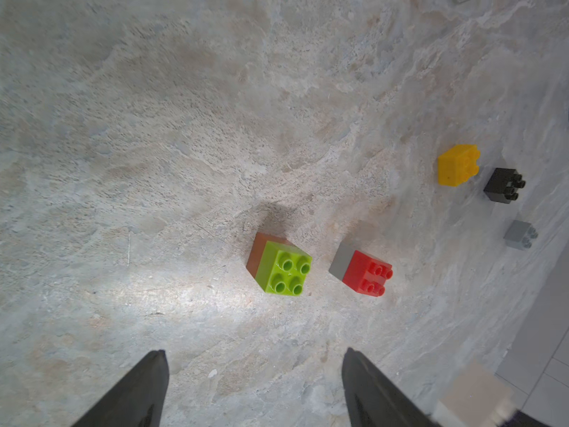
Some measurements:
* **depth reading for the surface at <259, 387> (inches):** 9.3
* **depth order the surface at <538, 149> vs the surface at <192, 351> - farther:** surface at <538, 149>
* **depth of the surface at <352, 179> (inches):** 9.0
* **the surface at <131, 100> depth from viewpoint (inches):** 5.1
